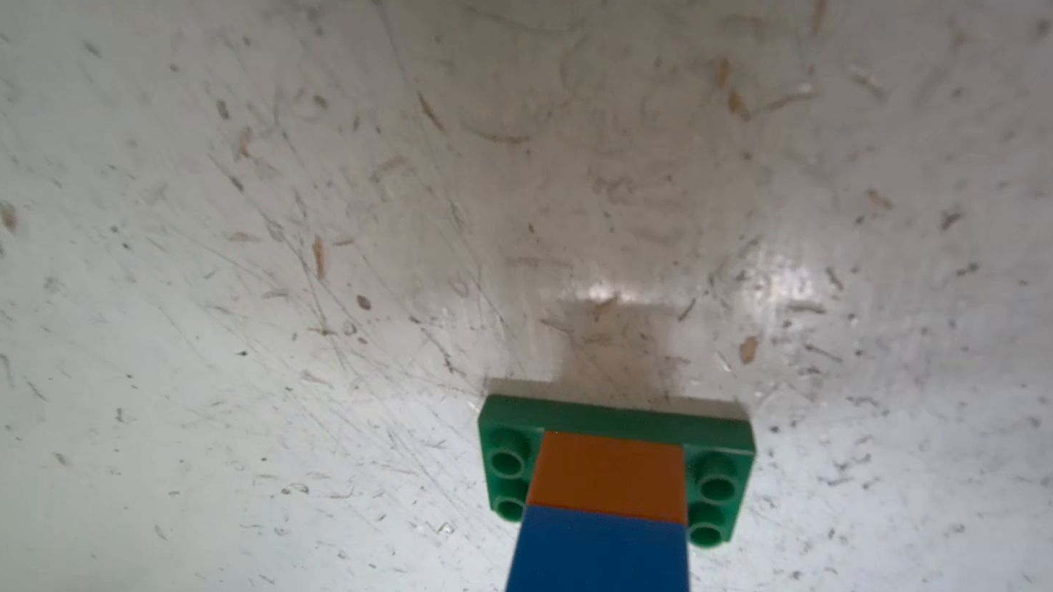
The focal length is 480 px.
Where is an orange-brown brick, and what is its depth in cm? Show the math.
Pixel: (605, 476)
Opposite edges: (535, 466), (684, 485)
Span in pixels = sqrt((684 - 535)**2 + (485 - 466)**2) = 150 px
True span ~ 3.1 cm
Depth = focal length * true span / span in pixels = 480 * 3.1 / 150 = 9.9 cm
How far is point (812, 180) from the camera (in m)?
0.081
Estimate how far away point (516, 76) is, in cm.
7.9
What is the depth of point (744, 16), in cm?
7.0
